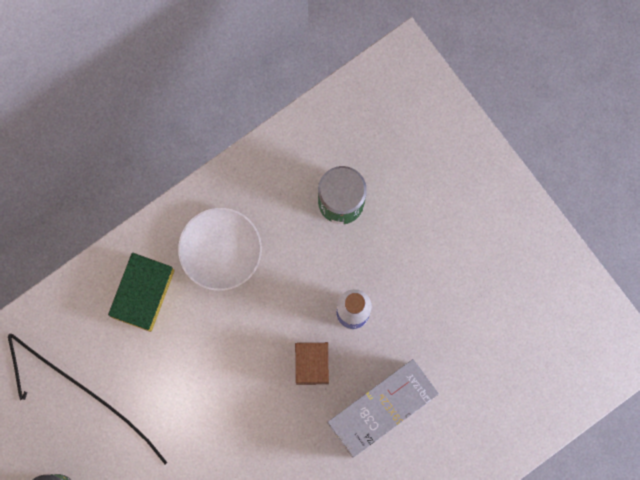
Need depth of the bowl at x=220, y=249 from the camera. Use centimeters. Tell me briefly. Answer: The bowl at x=220, y=249 sits about 233cm away.
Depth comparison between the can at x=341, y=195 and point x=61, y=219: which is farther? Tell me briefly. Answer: Point x=61, y=219 sits farther back.
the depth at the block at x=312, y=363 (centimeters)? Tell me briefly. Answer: The block at x=312, y=363 sits about 224cm away.
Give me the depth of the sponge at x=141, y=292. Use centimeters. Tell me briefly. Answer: The sponge at x=141, y=292 sits about 228cm away.
